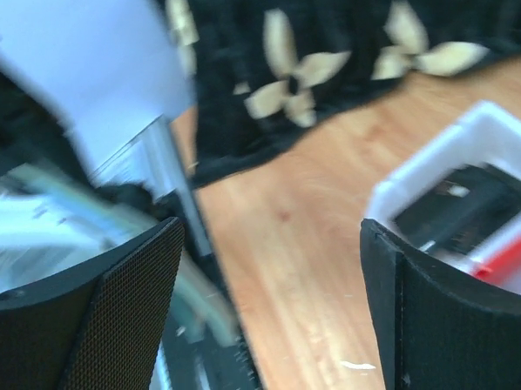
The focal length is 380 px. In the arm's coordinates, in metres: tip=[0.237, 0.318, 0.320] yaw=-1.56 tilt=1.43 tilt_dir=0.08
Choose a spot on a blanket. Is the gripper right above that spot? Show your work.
Blanket: at (301, 42)
Spot straight below the gripper: (410, 337)
Offset right in the picture ≈ -0.054 m
Offset up in the picture ≈ 0.323 m
Picture right, in the arm's axes = (cos(yaw), sin(yaw)) = (cos(-1.56), sin(-1.56)) = (0.011, -1.000)
Picture up, in the arm's axes = (-sin(yaw), cos(yaw)) = (1.000, 0.011)
Move = offset right · picture right + offset up · picture up = -0.054 · (0.011, -1.000) + 0.323 · (1.000, 0.011) = (0.322, 0.058) m
Goal = tip + move = (0.237, 0.318) + (0.322, 0.058) = (0.559, 0.376) m
Distance to move = √(0.322² + 0.058²) = 0.327 m
Lined up (within 0.02 m)? 0.327 ≥ 0.02, so no
